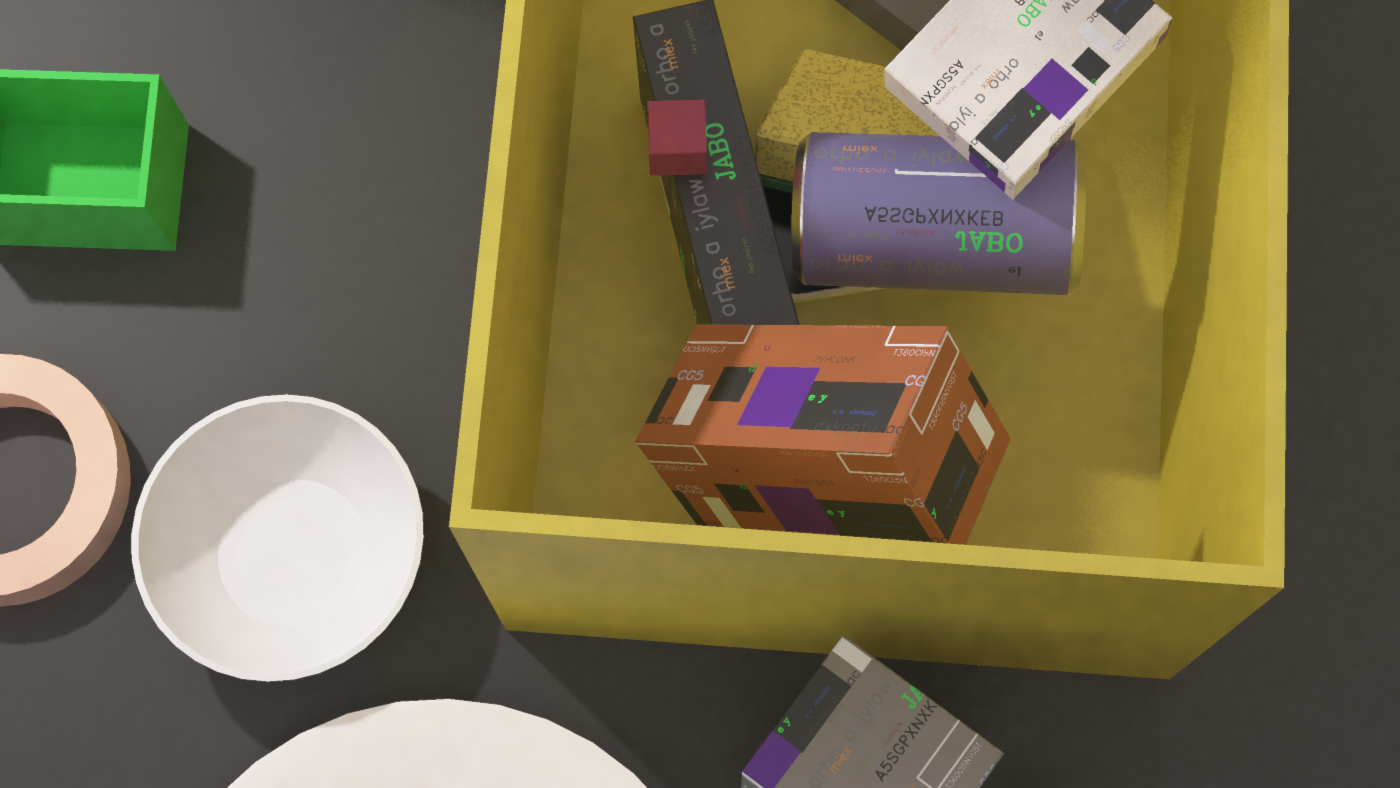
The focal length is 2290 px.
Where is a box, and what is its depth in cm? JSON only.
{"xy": [1021, 75], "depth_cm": 92.8}
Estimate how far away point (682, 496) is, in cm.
93.9
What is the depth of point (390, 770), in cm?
100.9
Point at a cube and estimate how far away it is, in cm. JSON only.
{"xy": [677, 137], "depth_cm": 97.1}
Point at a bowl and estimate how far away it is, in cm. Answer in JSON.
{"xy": [277, 537], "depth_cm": 104.7}
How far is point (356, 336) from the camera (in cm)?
107.6
